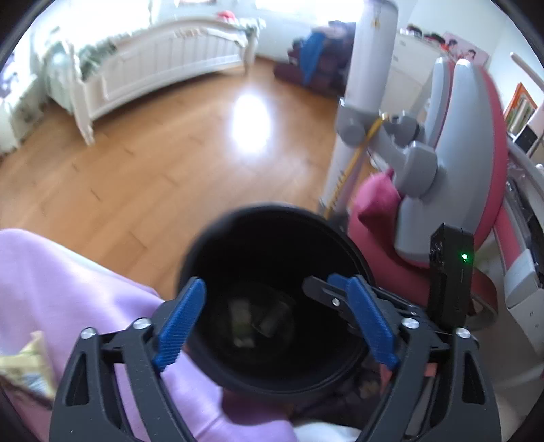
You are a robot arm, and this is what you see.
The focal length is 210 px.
camera to pixel (253, 255) distance pls
Measure in centimetres.
40.0 centimetres

From the camera's point of view, how much farther is pixel (116, 125) than pixel (371, 310), in centimetres?
93.4 centimetres

Is pixel (171, 126) nearer to the camera than pixel (197, 301), or the other way round?
pixel (197, 301)

Range to pixel (301, 117), in centimetres?
149.8 centimetres

Judging from the image, how far is pixel (171, 126) from pixel (371, 310), in centimetres?
138.4 centimetres

Camera-to-pixel (361, 203) range, in centimetres?
46.3 centimetres

Estimate the real-world distance between pixel (253, 255) and pixel (361, 203). Measure in centimetres.
27.7 centimetres

